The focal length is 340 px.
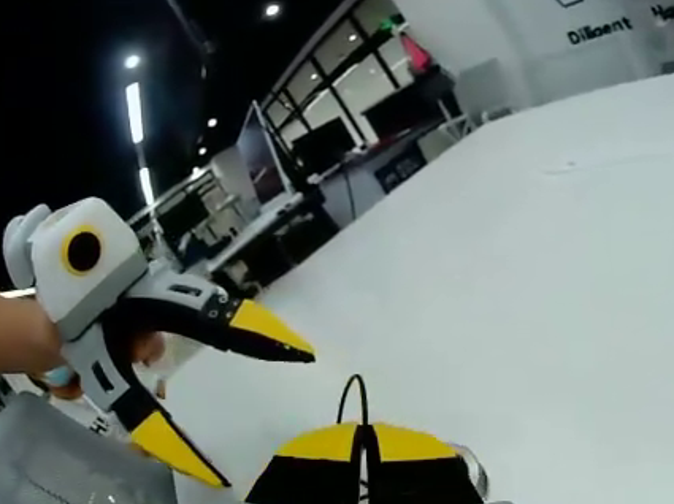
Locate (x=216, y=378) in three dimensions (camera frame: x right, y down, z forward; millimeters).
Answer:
(-166, 169, 412)

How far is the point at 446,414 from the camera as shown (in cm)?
17.6

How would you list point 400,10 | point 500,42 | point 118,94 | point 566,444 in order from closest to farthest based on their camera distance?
point 566,444 < point 500,42 < point 400,10 < point 118,94

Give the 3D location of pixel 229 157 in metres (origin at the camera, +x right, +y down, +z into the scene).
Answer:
(-1.567, -1.350, 4.523)

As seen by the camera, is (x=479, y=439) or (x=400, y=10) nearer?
(x=479, y=439)

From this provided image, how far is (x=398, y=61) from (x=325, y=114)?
4.568 feet

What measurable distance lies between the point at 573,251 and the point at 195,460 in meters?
0.298

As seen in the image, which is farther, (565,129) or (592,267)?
(565,129)

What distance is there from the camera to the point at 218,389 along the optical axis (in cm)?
37.9

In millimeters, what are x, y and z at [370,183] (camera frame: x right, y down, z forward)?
(209, -440, 2096)

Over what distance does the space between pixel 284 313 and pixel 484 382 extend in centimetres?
34.7

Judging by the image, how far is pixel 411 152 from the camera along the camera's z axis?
217.6 centimetres

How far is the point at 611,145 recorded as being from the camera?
13.29 inches

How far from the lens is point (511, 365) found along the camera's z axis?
0.583 ft

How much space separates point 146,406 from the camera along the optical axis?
5.29 inches

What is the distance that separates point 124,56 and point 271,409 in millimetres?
2888

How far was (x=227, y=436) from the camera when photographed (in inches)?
10.84

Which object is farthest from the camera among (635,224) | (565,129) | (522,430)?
(565,129)

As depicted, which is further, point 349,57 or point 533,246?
point 349,57

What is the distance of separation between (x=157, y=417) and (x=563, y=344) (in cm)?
22.9

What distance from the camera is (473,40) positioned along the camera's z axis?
181.7 centimetres

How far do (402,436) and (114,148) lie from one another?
4.014 metres

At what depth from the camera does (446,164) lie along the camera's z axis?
0.764m
